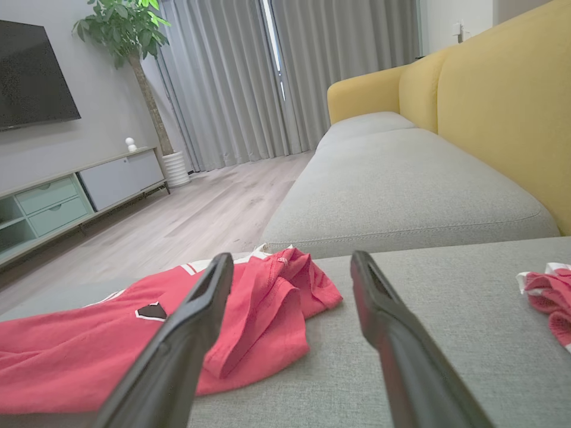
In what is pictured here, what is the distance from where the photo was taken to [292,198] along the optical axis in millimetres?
771

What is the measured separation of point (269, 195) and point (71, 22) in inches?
93.34

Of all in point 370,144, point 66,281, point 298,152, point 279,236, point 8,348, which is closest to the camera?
point 8,348

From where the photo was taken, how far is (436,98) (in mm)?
1385

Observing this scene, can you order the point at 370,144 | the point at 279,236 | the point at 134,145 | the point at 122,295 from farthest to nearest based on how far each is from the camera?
the point at 134,145 → the point at 370,144 → the point at 279,236 → the point at 122,295

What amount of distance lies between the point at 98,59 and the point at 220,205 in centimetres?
198.8

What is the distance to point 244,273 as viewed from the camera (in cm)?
29.0

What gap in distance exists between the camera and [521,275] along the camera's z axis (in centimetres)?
24.5

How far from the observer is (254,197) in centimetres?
220.9

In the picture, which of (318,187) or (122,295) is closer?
(122,295)

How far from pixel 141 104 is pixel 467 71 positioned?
326.7 centimetres

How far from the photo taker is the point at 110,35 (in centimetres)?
278.2

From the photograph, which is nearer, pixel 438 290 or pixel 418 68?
pixel 438 290

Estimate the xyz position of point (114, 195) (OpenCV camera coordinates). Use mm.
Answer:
(-1370, -149, 2368)

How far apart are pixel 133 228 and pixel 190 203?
0.516 metres

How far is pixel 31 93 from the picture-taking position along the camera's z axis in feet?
7.007

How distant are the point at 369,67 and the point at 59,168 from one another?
305.7 centimetres

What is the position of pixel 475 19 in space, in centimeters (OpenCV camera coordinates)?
(100.5, -103.2, 158.1)

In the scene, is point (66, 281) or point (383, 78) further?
point (383, 78)

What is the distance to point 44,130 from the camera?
2275 mm

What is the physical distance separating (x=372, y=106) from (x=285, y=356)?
2626 millimetres

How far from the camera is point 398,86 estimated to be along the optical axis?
2403mm

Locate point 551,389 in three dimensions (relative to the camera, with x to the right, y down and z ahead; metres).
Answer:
(0.171, 0.112, 0.171)
